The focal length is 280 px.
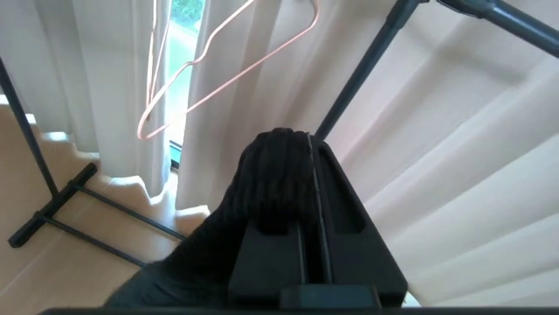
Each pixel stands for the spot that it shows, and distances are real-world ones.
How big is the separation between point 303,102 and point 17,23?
76.8 centimetres

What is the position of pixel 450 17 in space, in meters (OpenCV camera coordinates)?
(0.286, -0.228, 0.460)

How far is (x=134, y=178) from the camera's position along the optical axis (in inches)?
48.61

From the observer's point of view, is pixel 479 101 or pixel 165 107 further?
pixel 165 107

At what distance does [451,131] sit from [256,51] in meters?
0.483

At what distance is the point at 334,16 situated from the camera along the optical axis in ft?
1.667

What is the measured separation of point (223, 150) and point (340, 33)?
56.2cm

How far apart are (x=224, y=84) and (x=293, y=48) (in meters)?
0.216

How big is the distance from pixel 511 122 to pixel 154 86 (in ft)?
2.672

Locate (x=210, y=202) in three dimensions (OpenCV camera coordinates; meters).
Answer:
(-0.293, 0.203, 1.247)

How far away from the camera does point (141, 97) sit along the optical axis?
834 mm

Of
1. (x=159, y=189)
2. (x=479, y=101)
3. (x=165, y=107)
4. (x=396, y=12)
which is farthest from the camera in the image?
(x=159, y=189)

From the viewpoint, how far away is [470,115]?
593 millimetres

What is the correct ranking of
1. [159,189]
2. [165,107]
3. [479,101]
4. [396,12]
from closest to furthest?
1. [396,12]
2. [479,101]
3. [165,107]
4. [159,189]

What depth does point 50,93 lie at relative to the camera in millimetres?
943

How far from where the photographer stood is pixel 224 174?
106.1 cm

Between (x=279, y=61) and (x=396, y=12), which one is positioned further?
(x=279, y=61)

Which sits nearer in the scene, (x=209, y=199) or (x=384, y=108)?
(x=384, y=108)

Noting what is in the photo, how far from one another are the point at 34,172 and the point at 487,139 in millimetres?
1509

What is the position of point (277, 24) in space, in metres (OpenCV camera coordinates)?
(0.000, -0.267, 0.569)

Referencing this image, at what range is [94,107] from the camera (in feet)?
3.021

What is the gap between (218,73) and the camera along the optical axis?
707 millimetres

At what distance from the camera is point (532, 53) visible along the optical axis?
46.5 centimetres
